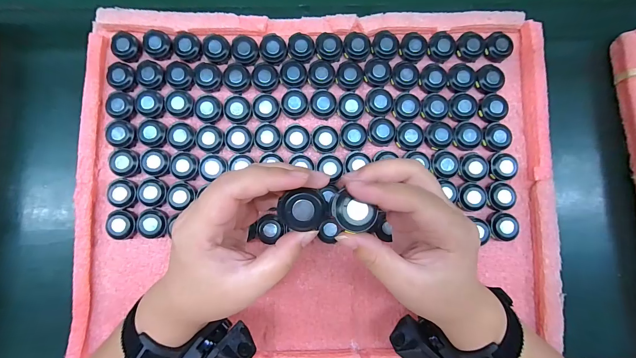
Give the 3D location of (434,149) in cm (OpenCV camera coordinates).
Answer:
(12.6, -3.2, 31.5)

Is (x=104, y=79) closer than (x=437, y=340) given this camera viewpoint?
No

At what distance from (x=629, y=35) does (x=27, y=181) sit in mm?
698

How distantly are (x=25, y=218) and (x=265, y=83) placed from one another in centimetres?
30.8

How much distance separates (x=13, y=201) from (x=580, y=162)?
0.65m

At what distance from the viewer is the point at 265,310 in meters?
0.30

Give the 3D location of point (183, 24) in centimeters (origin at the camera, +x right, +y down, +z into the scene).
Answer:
(-14.6, -16.8, 31.8)

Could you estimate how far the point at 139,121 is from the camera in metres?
0.31

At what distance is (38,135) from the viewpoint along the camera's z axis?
0.34 metres

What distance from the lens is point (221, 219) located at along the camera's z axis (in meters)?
0.16

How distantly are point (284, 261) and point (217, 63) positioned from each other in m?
0.24

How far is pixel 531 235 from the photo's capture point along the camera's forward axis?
1.022 ft

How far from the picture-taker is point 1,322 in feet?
1.02

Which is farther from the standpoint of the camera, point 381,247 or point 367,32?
point 367,32

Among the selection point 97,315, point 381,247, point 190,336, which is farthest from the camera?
point 97,315

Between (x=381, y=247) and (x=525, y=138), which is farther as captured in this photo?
(x=525, y=138)

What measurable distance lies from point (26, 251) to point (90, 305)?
103 millimetres

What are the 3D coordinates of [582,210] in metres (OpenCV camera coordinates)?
(0.297, 0.036, 0.328)

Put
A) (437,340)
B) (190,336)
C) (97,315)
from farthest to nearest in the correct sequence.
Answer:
1. (97,315)
2. (437,340)
3. (190,336)

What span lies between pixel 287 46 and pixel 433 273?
265 mm

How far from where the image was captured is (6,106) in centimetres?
33.5

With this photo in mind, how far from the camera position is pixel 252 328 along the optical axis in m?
0.30

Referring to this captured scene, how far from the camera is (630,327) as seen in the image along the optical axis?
1.047 ft
